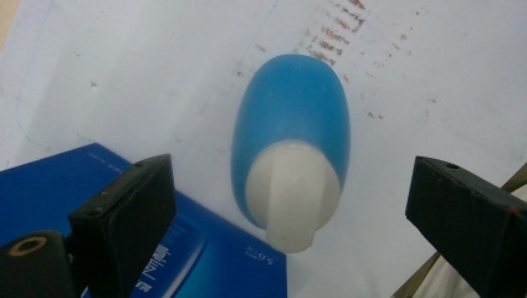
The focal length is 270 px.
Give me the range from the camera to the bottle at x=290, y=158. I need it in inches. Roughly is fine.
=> 4 inches or so.
